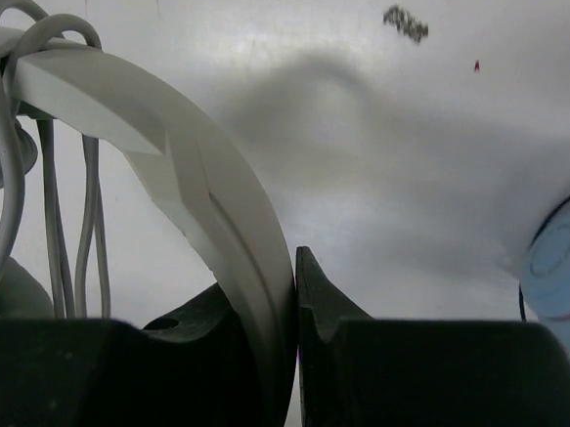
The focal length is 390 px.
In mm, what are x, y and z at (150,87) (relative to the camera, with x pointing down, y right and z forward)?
(-31, -33, 93)

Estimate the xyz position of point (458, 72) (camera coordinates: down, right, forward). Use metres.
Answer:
(-0.085, 0.104, 0.225)

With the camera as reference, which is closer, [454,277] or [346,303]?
[346,303]

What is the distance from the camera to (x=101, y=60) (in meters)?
0.090

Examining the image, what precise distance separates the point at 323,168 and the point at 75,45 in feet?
0.656

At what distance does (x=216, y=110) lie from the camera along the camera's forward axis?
28.7 centimetres

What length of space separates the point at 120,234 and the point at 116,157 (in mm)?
74

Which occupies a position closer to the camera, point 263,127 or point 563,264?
point 563,264

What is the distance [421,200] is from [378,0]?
0.130 m

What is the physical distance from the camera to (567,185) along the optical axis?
0.737ft

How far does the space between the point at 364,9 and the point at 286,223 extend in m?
0.157

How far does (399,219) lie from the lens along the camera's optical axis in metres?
0.268

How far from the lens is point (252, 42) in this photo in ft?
0.855

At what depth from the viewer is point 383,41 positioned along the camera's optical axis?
9.17 inches

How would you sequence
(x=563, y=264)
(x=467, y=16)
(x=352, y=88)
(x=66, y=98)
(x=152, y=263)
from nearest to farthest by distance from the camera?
(x=66, y=98) → (x=563, y=264) → (x=467, y=16) → (x=352, y=88) → (x=152, y=263)

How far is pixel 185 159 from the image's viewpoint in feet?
0.276

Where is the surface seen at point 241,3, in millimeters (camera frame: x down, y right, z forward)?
(-141, -29, 254)

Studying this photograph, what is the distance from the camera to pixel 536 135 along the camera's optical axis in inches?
8.73

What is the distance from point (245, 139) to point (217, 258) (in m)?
0.215

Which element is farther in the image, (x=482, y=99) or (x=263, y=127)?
(x=263, y=127)

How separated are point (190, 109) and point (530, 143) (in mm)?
214

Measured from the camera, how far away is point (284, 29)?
9.87 inches

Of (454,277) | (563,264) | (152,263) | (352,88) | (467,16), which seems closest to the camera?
(563,264)
